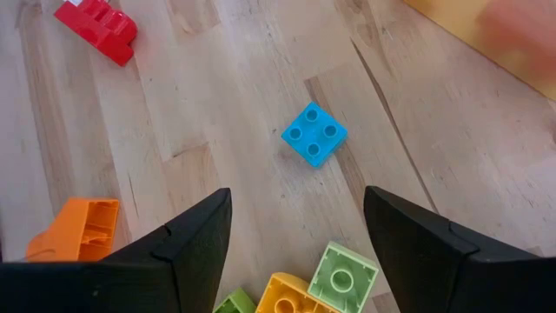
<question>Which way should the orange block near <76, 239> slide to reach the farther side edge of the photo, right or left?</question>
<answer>Right</answer>
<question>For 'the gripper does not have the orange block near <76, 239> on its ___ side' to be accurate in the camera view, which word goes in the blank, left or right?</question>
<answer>Right</answer>
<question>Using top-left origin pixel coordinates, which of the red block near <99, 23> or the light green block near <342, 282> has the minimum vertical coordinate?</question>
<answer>The red block</answer>
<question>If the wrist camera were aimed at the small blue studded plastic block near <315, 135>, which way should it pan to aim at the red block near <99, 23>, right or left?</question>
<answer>Left</answer>
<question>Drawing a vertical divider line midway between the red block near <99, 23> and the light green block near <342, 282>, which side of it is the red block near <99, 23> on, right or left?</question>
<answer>Left</answer>
